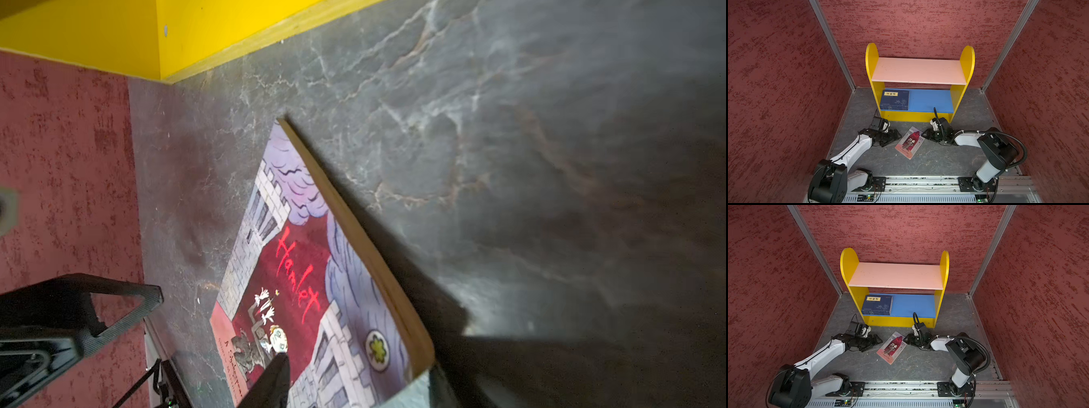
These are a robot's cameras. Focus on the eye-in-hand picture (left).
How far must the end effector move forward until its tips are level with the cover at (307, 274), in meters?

approx. 0.04 meters

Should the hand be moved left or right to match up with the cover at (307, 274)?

left

